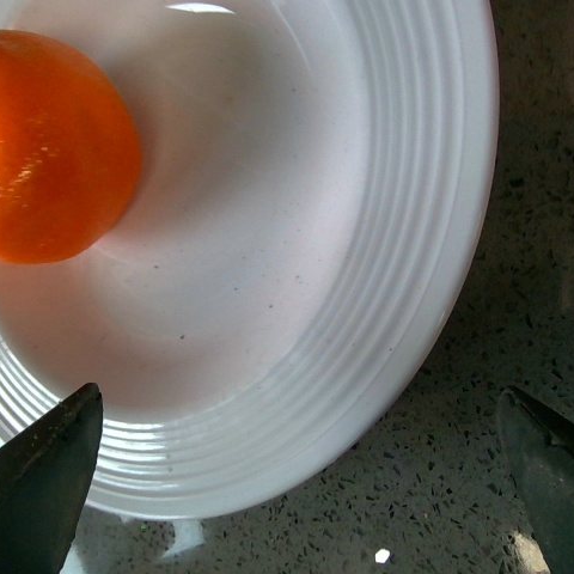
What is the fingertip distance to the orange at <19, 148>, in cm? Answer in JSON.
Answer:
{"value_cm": 10.2}
